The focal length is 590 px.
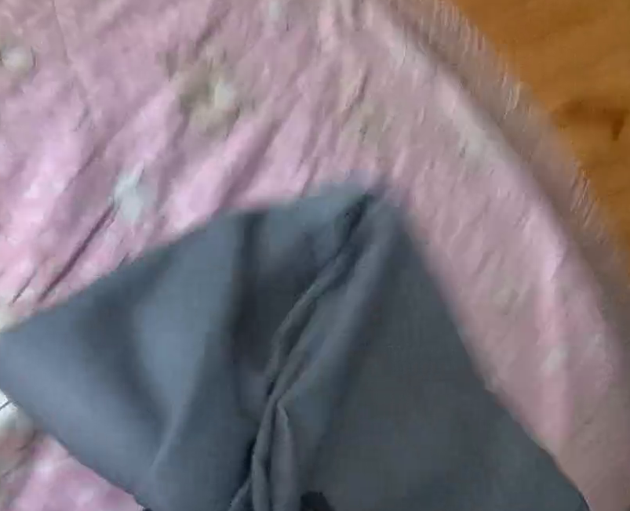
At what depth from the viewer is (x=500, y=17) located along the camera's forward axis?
46.9cm

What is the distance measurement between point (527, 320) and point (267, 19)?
12.01 inches

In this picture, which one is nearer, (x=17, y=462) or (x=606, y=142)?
(x=17, y=462)

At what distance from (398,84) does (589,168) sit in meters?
0.23

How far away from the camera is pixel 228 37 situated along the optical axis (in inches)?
12.44

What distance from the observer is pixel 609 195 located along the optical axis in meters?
0.54

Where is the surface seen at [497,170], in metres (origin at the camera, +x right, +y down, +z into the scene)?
(0.166, -0.082, 0.520)

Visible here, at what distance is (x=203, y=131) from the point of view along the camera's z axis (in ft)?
0.89

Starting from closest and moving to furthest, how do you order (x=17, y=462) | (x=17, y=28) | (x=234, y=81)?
(x=17, y=462) → (x=17, y=28) → (x=234, y=81)

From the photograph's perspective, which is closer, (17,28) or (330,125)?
(17,28)

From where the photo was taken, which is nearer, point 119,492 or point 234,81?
point 119,492

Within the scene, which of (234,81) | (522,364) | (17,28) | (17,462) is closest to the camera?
(17,462)

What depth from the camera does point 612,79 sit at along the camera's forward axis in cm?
47.0

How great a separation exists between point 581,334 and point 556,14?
0.31 m

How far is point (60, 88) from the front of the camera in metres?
0.22

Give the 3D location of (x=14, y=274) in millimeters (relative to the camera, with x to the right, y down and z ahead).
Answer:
(-100, 3, 179)

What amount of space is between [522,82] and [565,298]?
207 millimetres

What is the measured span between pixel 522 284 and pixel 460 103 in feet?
0.56

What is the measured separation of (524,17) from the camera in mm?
461

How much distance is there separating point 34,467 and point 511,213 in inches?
17.71

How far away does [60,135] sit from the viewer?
21.4cm

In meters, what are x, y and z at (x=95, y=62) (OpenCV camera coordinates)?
(-0.093, -0.090, 0.240)

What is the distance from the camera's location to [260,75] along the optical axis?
0.32 metres
